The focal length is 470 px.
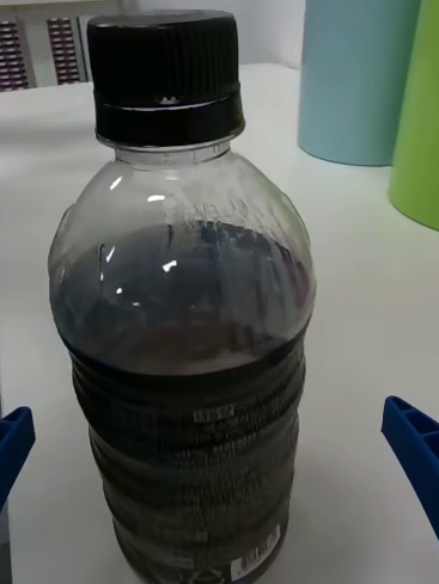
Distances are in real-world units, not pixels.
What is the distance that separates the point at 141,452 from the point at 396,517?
0.131 m

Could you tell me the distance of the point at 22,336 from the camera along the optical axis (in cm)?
28.8

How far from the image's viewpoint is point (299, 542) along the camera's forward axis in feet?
0.614

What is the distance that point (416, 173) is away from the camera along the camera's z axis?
39.3cm

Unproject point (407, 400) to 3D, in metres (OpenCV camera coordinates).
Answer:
(0.097, 0.056, 0.246)

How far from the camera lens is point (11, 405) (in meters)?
0.244

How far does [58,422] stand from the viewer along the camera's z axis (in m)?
0.234

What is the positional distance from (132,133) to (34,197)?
16.02 inches

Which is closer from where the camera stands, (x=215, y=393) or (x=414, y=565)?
(x=215, y=393)

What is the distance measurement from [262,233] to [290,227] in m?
0.011

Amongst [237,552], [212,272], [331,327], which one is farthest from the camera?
[331,327]

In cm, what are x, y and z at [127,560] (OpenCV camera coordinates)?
(-3.4, 10.0, 17.4)

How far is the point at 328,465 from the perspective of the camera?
0.215m

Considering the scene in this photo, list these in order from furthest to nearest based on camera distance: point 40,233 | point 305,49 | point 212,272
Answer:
point 305,49 → point 40,233 → point 212,272

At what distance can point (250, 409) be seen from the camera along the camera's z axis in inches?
4.49

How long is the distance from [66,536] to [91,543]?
0.011m

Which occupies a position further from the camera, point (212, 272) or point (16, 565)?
point (16, 565)

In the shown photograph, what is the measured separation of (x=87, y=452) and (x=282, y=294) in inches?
6.21

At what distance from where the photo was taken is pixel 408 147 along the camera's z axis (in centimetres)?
39.7

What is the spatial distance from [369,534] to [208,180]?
0.536ft

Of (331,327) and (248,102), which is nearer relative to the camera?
(331,327)

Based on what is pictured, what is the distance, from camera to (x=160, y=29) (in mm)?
78

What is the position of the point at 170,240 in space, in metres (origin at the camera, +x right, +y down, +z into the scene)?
(-0.010, -0.011, 0.096)
